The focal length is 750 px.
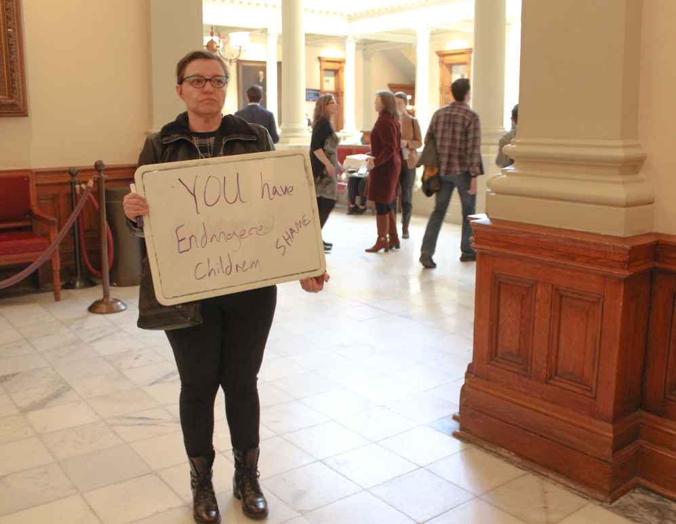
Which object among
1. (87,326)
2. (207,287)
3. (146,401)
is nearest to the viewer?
(207,287)

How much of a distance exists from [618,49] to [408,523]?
1.79 metres

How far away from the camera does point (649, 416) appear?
280cm

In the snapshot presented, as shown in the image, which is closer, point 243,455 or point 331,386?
point 243,455

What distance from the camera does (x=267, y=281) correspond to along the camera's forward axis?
230 cm

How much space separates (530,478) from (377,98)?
4.72 meters

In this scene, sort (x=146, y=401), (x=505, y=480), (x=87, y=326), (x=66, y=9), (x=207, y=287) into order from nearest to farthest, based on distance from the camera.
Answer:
(x=207, y=287) < (x=505, y=480) < (x=146, y=401) < (x=87, y=326) < (x=66, y=9)

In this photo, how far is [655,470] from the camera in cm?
275

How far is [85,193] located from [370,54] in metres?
15.9

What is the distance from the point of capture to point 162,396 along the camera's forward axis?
3.69m

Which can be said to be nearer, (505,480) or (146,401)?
(505,480)

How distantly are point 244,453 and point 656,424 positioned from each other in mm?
1520

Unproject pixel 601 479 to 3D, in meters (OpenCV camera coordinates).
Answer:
(0.95, 0.78, 2.68)

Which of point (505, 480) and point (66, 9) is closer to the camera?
point (505, 480)

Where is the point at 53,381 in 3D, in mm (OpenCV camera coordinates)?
(-1493, 629, 3924)

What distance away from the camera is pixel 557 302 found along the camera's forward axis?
2828 millimetres

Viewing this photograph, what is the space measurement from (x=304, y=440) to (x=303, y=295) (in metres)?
2.62

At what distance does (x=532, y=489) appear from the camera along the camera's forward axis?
2.75 meters

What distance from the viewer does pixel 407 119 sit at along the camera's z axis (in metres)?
8.10

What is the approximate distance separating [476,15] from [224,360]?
707 centimetres

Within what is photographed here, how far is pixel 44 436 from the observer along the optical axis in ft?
10.7

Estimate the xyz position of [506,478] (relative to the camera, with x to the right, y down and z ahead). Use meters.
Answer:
(0.64, 0.82, 2.83)

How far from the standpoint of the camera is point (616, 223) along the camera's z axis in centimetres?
265
